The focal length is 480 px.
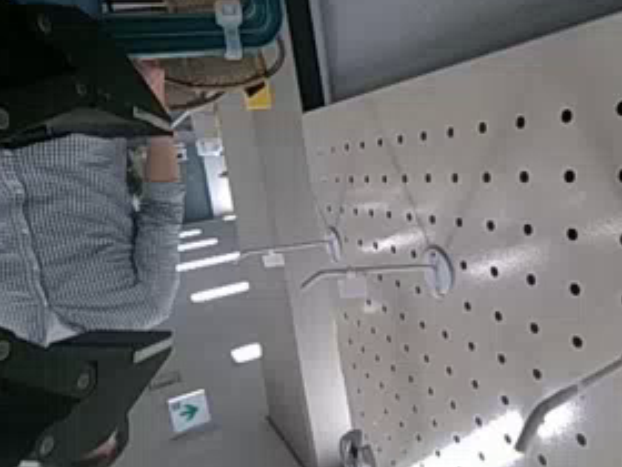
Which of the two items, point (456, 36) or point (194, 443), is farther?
point (194, 443)

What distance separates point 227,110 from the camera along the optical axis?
2.59 meters

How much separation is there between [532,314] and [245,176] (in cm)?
240.6

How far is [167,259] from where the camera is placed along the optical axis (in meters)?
1.30

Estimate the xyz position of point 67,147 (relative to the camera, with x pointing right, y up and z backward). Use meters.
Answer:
(-0.544, 0.194, -1.174)

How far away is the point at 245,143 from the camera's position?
8.523 feet

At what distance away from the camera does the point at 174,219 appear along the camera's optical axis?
4.260 feet

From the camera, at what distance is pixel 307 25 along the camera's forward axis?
49.9 centimetres

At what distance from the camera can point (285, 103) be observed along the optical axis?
218.3cm

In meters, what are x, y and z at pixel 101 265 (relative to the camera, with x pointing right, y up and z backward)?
(-0.495, -0.078, -1.225)

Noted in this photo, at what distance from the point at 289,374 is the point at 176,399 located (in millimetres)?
1121

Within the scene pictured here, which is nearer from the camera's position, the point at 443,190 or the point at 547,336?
the point at 547,336

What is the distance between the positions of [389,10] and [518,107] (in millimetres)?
184

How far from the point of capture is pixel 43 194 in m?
1.16

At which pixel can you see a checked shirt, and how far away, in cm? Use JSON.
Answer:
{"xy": [58, 236], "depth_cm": 117.7}

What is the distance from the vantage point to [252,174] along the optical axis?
260.1cm

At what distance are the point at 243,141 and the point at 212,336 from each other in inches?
64.90

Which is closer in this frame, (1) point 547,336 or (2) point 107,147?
(1) point 547,336
